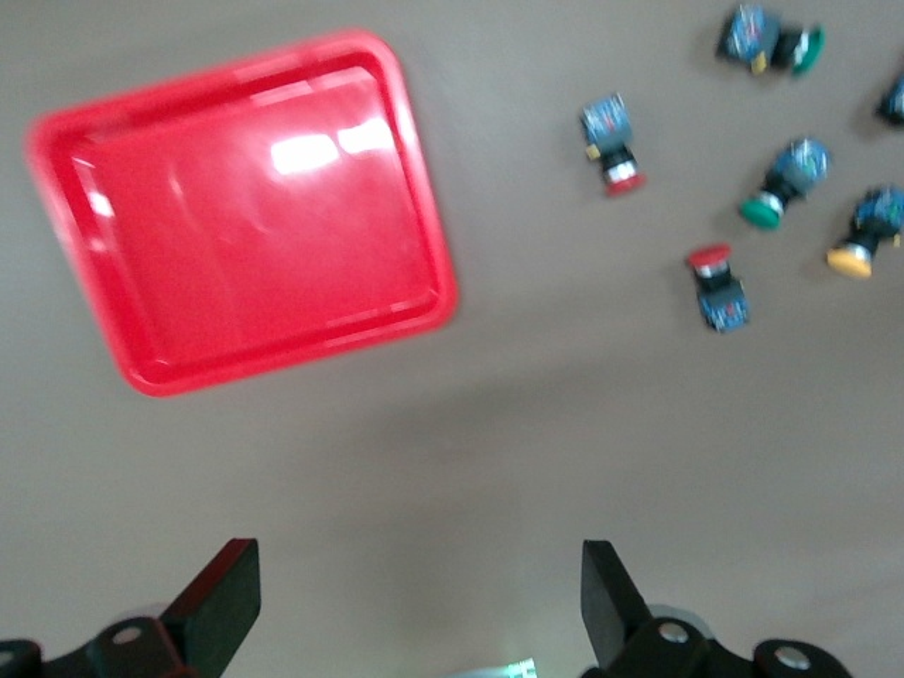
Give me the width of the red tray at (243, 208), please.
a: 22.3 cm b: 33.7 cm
b
